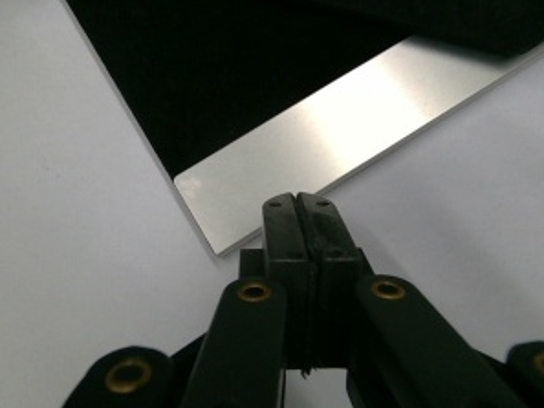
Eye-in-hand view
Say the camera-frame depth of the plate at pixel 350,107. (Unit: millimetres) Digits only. 132
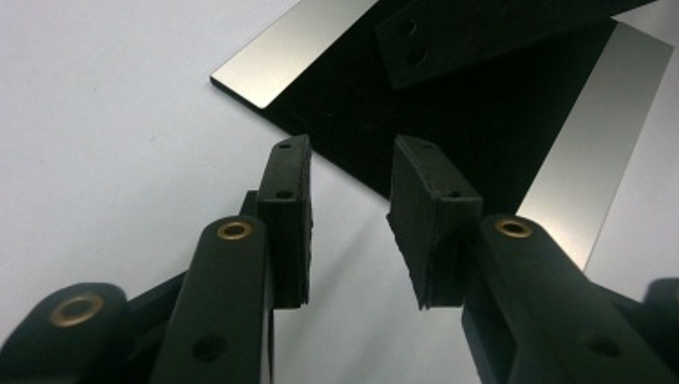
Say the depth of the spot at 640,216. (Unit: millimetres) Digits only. 158
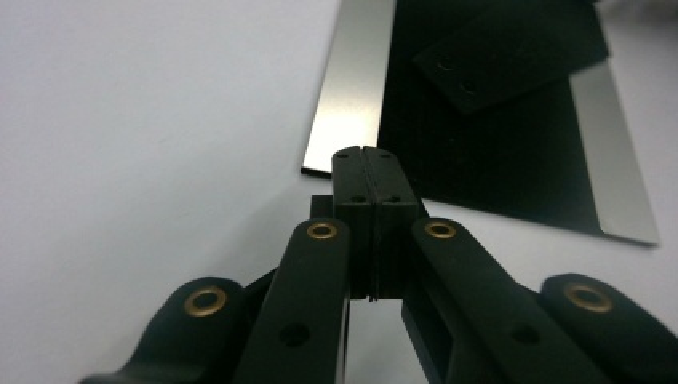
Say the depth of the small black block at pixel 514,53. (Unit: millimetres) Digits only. 203
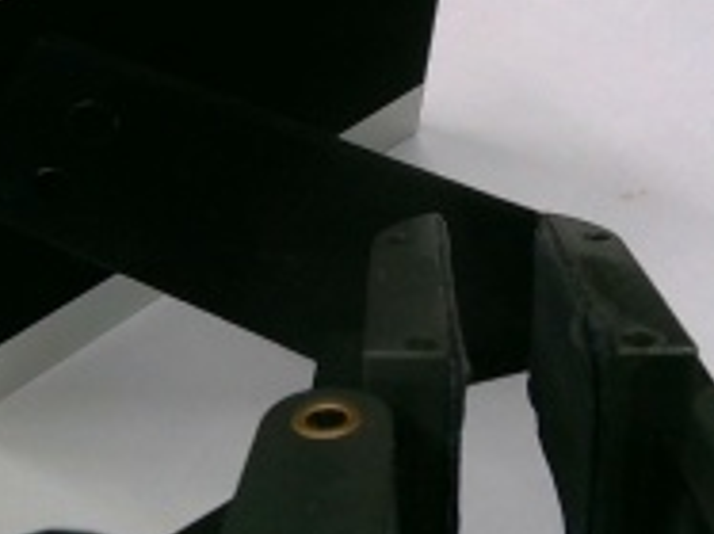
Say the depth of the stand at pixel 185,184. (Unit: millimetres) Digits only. 153
